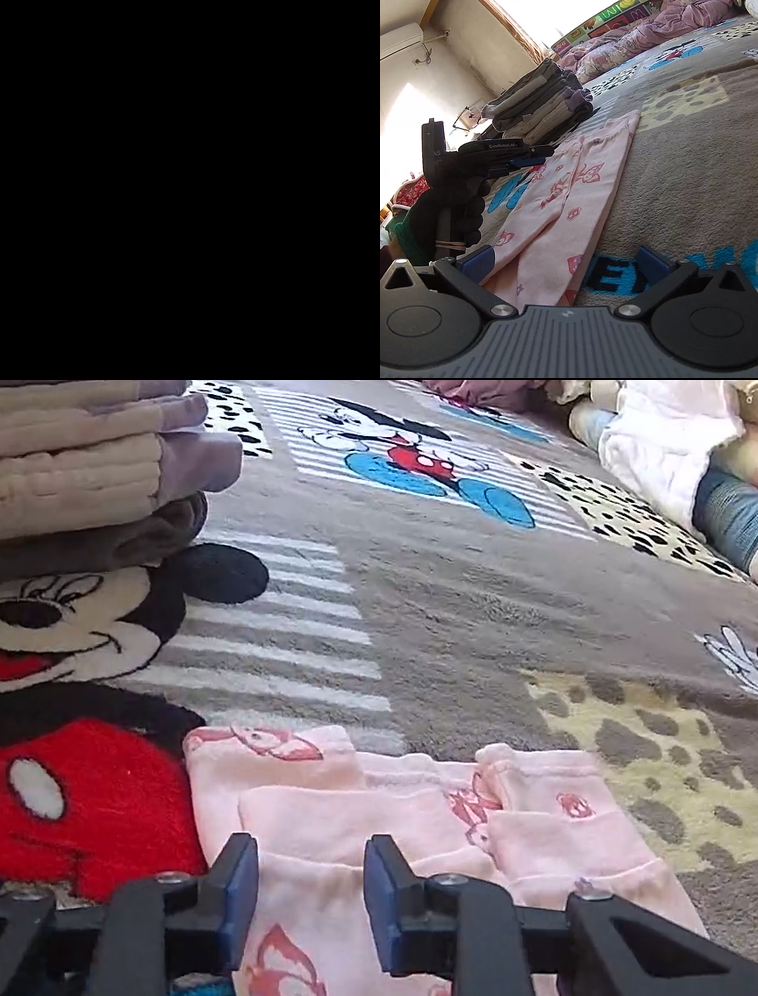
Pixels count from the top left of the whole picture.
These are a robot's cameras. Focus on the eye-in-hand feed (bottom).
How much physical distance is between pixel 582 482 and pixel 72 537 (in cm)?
74.0

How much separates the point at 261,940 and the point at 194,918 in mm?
61

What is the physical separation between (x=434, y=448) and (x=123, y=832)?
0.630 m

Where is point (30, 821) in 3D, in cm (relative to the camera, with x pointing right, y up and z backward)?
(-9.8, -3.8, -16.4)

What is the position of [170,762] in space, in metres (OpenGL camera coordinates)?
(-0.067, -0.024, -0.203)

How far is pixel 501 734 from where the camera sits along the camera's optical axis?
10.99 inches

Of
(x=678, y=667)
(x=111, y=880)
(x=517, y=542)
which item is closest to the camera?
(x=111, y=880)

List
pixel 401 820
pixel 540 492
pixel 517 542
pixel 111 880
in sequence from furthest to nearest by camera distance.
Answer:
pixel 540 492 → pixel 517 542 → pixel 401 820 → pixel 111 880

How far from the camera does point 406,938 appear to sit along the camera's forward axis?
3.75 inches

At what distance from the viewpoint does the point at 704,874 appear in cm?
24.8

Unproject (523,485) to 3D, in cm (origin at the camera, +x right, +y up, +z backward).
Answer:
(15.8, 21.7, -67.2)

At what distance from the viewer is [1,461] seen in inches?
8.65

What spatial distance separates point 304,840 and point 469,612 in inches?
8.59

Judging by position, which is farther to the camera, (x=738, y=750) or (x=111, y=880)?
(x=738, y=750)

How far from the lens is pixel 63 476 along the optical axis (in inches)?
9.20

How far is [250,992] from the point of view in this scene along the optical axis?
133 millimetres

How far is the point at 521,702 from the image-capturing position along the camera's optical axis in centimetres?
30.7

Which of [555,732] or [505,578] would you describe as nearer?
[555,732]

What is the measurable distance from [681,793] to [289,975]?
0.748ft

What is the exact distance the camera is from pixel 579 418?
1180 millimetres

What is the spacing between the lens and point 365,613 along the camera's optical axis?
323mm

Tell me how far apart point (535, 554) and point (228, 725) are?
1.113ft

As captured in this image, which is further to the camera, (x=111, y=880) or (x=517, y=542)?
(x=517, y=542)
